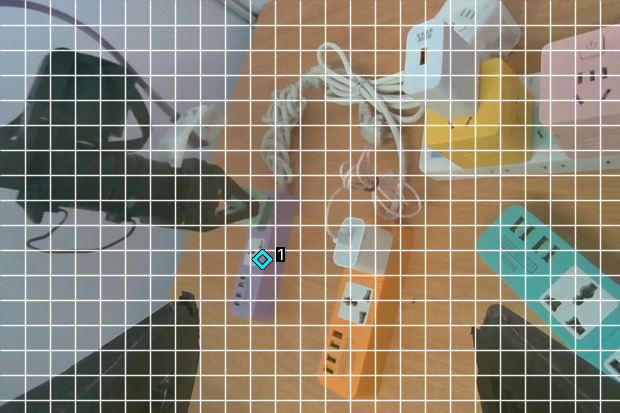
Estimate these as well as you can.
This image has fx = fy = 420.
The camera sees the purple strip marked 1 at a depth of 494 mm.
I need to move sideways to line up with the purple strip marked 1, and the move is 90 mm to the left.
